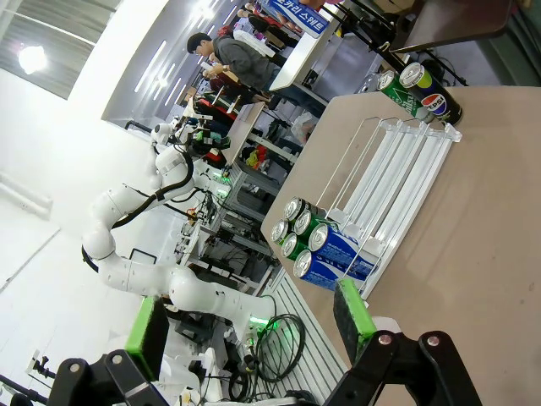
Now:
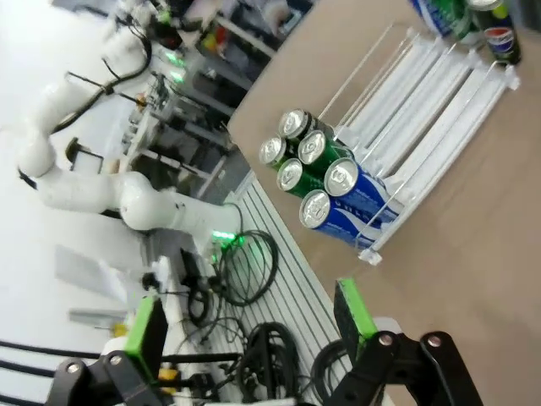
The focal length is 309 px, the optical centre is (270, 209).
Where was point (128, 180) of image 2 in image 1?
[177, 271]
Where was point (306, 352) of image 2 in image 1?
out of view
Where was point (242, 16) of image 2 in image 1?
[279, 135]
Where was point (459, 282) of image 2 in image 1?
[428, 308]
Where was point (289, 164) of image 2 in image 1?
[289, 238]
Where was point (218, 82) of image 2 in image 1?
[262, 197]
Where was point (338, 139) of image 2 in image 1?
[329, 217]
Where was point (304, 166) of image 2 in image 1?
[298, 236]
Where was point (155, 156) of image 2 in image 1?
[207, 266]
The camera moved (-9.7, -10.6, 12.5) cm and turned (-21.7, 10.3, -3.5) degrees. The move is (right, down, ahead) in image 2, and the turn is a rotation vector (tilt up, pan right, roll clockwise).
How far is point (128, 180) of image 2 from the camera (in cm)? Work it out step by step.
Match in image 1: (177, 271)
Lens distortion: too large to triangulate
Estimated depth ~ 79.8 cm
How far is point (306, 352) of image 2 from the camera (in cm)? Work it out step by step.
Match in image 1: out of view, so can't triangulate
Estimated depth ~ 67.5 cm
